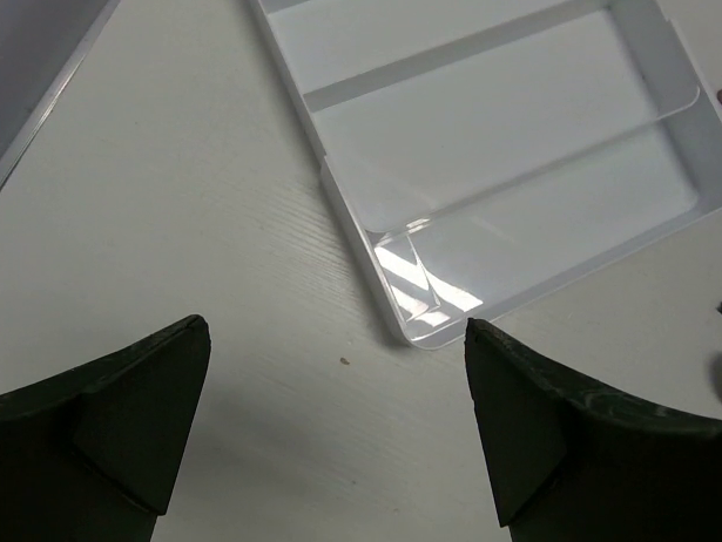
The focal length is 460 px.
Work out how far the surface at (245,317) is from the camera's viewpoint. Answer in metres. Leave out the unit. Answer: 0.304
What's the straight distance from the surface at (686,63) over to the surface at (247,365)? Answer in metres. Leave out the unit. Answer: 0.368
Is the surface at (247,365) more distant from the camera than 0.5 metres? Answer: no
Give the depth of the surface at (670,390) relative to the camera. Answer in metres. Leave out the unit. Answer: 0.339
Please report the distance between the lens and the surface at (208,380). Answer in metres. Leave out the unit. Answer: 0.296
